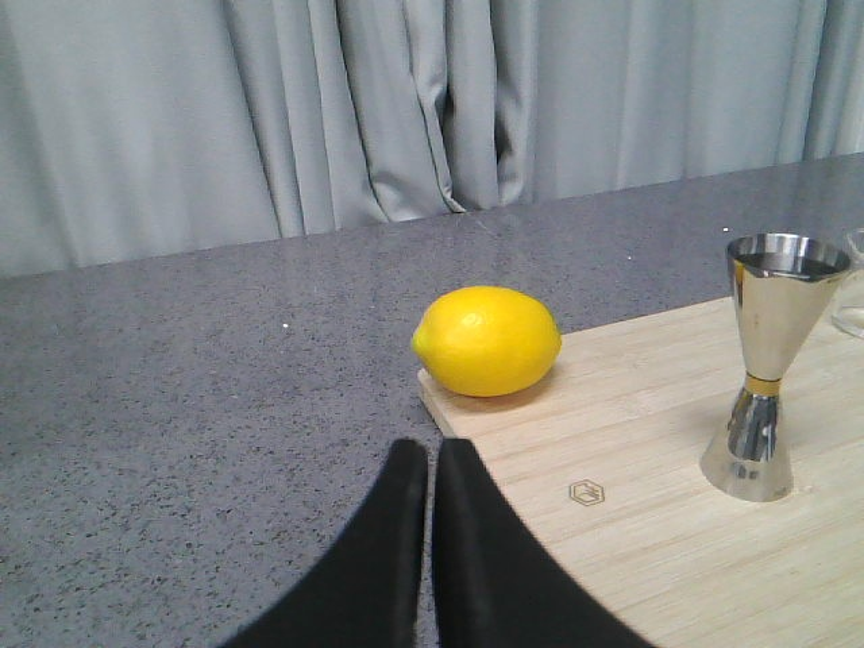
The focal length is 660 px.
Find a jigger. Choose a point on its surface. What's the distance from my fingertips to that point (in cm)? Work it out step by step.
Where the fingertips would meet: at (430, 486), depth ≈ 11.6 cm
Jigger: at (768, 369), depth ≈ 29.4 cm
Forward = object depth - fingertip depth = 29.4 - 11.6 = 17.8 cm
Right of the fingertips ≈ 14.8 cm
Down from the fingertips ≈ -0.1 cm
Distance = √(forward² + right² + down²) = √(17.8² + 14.8² + (-0.1)²) = 23.1 cm
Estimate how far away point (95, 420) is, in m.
0.421
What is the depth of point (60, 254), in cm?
65.3
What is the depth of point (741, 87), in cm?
81.3
